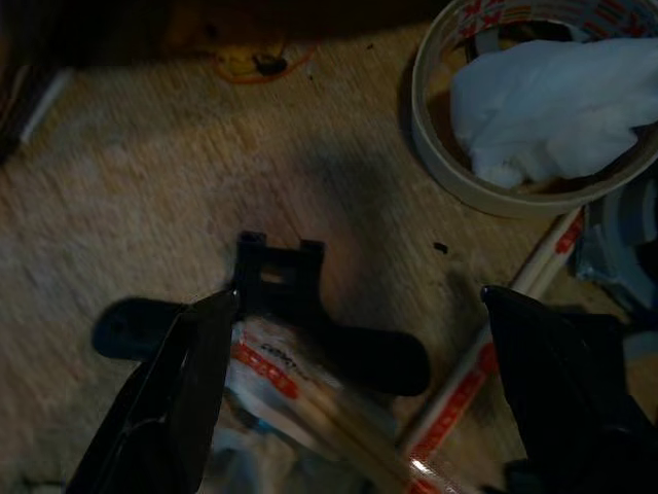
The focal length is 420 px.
If you measured from the camera, how much farther would pixel (63, 150) be than pixel (569, 359)? Round it.
approx. 4 in
Say how far pixel (56, 328) is from pixel (404, 213). Round it.
approx. 5 in
From the viewpoint of this shot, is pixel (9, 251) under 10 in away? Reply YES or NO.
YES
If you measured straight from pixel (63, 150) to pixel (47, 343) with a ruler, what would you get? Round it.
approx. 3 in
At what distance from the camera does pixel (56, 328) appear? Round it.
approx. 6 in
At what distance from the camera does pixel (404, 213) appear? Round it.
approx. 6 in
What's the depth to pixel (47, 343)? Round it.
approx. 6 in
How far back from the lens is pixel (51, 153)? Round it.
approx. 7 in
